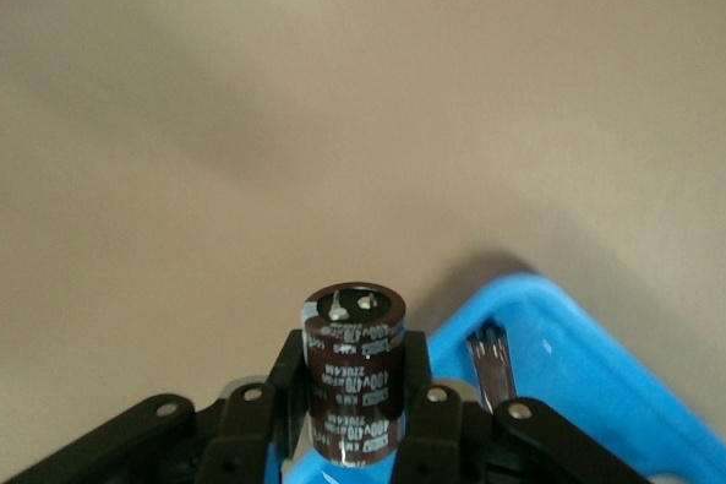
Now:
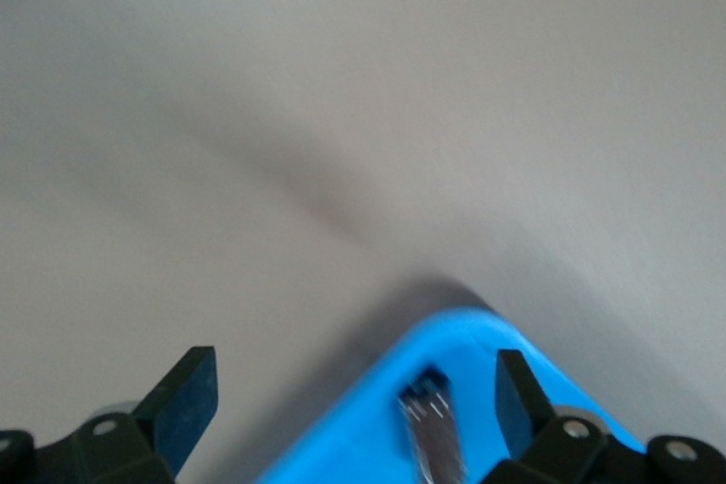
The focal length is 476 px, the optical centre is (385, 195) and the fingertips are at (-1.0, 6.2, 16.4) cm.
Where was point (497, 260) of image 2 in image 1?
[546, 238]
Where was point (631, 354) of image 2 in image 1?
[655, 314]
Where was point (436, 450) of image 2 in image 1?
[493, 380]
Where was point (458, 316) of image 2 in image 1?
[516, 281]
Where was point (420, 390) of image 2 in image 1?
[482, 336]
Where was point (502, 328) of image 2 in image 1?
[551, 290]
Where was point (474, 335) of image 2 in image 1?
[528, 294]
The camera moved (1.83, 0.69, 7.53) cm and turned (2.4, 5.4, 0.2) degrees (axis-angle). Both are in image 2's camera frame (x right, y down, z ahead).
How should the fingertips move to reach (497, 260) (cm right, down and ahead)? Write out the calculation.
Same point in image 1: (546, 238)
Lens distortion: small
With the camera's turn undone = (546, 238) rotated by (-2.4, -5.4, -0.2) degrees = (498, 256)
Disparity in y = 256 - 260 = -4 px, too small to triangulate
Depth by eye ≈ 25.9 cm
Right of the camera = (x - centre x) · depth / focal length = (497 - 385) · 25.9 / 476 = 6.1 cm
Down from the camera = (y - centre y) · depth / focal length = (260 - 195) · 25.9 / 476 = 3.5 cm
Offset = (right, down, depth) - fingertips = (6.1, 3.5, 25.9) - (-1.0, 6.2, 16.4) = (7.1, -2.7, 9.5) cm
Between the fingers? no
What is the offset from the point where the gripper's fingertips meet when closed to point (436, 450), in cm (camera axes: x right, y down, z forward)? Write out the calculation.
Same point in image 1: (493, 380)
Lens distortion: small
With the camera's turn undone = (493, 380) rotated by (-2.4, -5.4, -0.2) degrees = (449, 400)
Disparity in y = 400 - 450 = -50 px
Pixels from centre = 400 - 195 = 205 px
Depth = (focal length · move down - pixels from centre · move ahead) / disparity = (476 · 0.69 - 205 · 7.53) / (-50) = (328.44 - 1543.65) / (-50) = -1215.21 / (-50) = 24.3 cm
Right of the camera = (x - centre x) · depth / focal length = (436 - 385) · 24.3 / 476 = 2.6 cm
Down from the camera = (y - centre y) · depth / focal length = (450 - 195) · 24.3 / 476 = 13.0 cm
Offset = (right, down, depth) - fingertips = (2.6, 13.0, 24.3) - (-1.0, 6.2, 16.4) = (3.6, 6.8, 7.9) cm
Between the fingers? no
